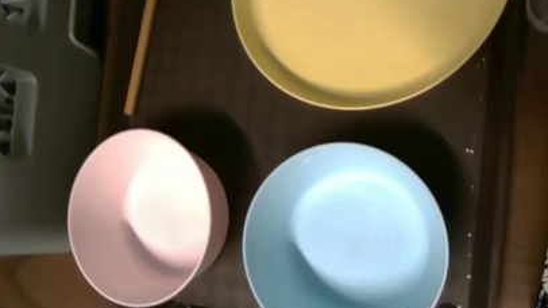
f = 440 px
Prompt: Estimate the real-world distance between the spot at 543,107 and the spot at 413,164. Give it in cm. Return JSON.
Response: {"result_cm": 8.3}

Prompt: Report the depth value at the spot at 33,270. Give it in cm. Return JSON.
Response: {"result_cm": 39.9}

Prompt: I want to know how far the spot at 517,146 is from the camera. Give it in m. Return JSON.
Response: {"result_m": 0.254}

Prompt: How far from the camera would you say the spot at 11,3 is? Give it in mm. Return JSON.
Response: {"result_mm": 327}

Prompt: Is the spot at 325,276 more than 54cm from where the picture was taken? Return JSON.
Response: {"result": false}

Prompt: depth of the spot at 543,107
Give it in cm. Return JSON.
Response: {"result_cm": 25.0}

